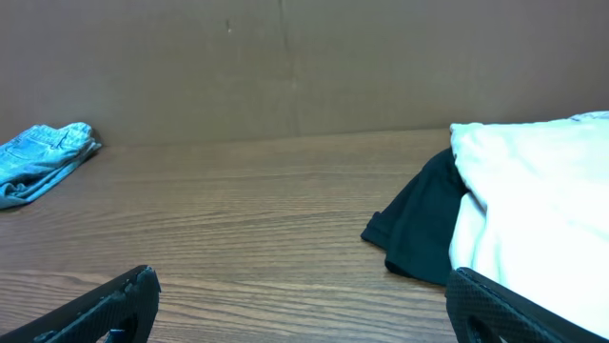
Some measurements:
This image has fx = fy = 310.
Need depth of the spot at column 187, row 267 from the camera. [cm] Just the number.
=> 35.4
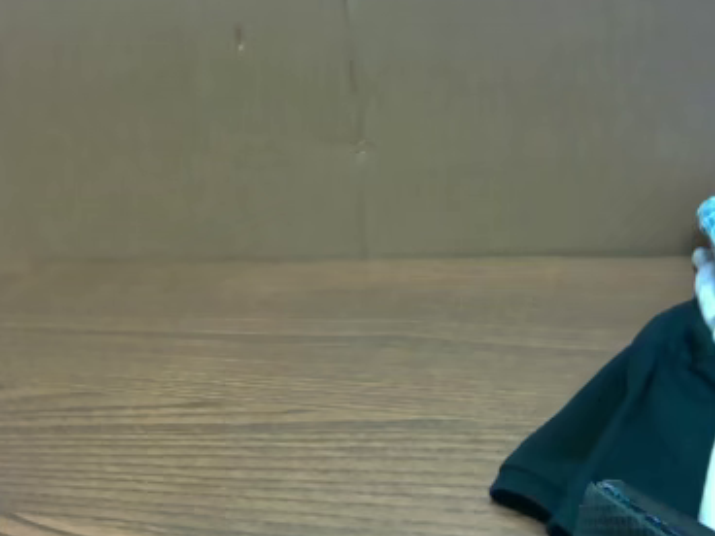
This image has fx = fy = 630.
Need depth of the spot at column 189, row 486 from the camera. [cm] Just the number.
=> 36.3
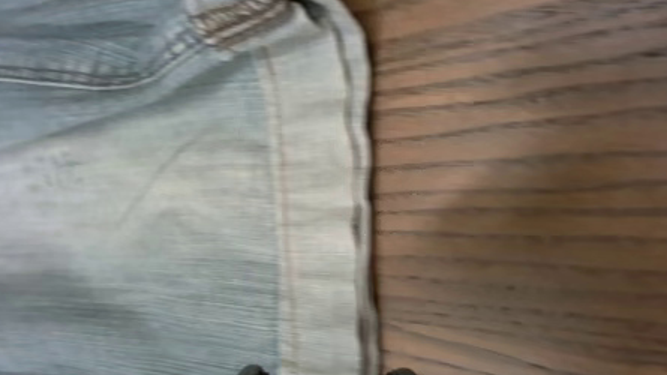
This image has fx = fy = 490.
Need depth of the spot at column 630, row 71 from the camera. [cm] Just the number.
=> 14.2
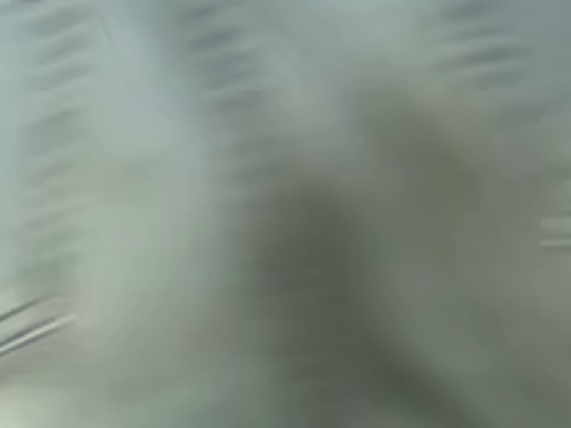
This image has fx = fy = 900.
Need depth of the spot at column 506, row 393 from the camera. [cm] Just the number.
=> 25.2
